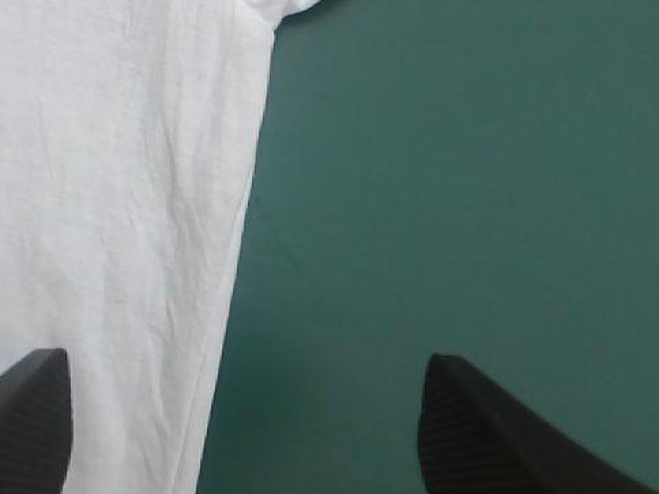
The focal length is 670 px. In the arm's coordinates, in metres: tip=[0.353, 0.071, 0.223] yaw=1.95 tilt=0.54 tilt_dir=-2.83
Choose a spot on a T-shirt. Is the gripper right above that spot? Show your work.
T-shirt: pixel (10, 132)
Where the gripper would land: (225, 367)
Offset right in the picture ≈ -0.086 m
Offset up in the picture ≈ 0.088 m
Picture right, in the arm's axes = (cos(yaw), sin(yaw)) = (cos(1.95), sin(1.95)) = (-0.370, 0.929)
Picture up, in the arm's axes = (-sin(yaw), cos(yaw)) = (-0.929, -0.370)
Move = offset right × picture right + offset up × picture up = -0.086 × (-0.370, 0.929) + 0.088 × (-0.929, -0.370) = (-0.050, -0.112) m
New position = tip + move = (0.353, 0.071) + (-0.050, -0.112) = (0.303, -0.041) m
Length of the move = √((-0.050)² + (-0.112)²) = 0.123 m
Lined up (within 0.02 m)? 0.123 ≥ 0.02, so no
